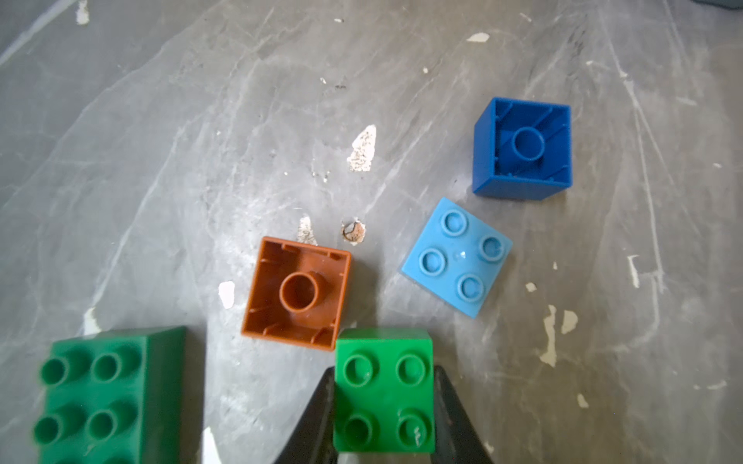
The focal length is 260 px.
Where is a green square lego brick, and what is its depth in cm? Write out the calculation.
Location: (383, 358)
Opposite edges: (335, 389), (433, 391)
Span in the image = sqrt((433 - 335)^2 + (391 - 389)^2) = 98 px
Actual span: about 3.1 cm
Distance = focal length * actual span / span in the image = 260 * 3.1 / 98 = 8.2 cm
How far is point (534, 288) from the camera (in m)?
0.12
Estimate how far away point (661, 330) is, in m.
0.12
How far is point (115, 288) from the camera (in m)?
0.11
